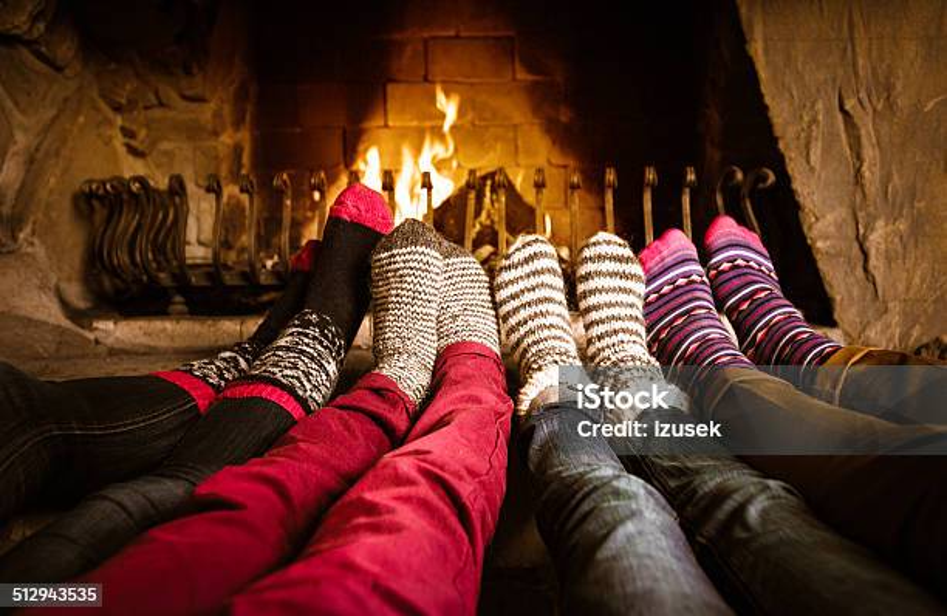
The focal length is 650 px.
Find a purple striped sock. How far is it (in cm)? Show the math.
Location: (758, 301)
Opposite edges: (711, 225), (802, 366)
Apparent span = sqrt((802 - 711)**2 + (366 - 225)**2) = 168 px
Actual span ~ 26.0 cm
Depth = focal length * actual span / apparent span = 650 * 26.0 / 168 = 100.6 cm
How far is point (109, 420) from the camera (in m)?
0.631
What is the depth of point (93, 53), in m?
1.289
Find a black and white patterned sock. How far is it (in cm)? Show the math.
Location: (324, 308)
Opposite edges: (280, 404), (376, 194)
Apparent span = sqrt((376 - 280)**2 + (404 - 194)**2) = 231 px
Actual span ~ 32.5 cm
Depth = focal length * actual span / apparent span = 650 * 32.5 / 231 = 91.5 cm
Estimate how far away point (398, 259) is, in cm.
98.1
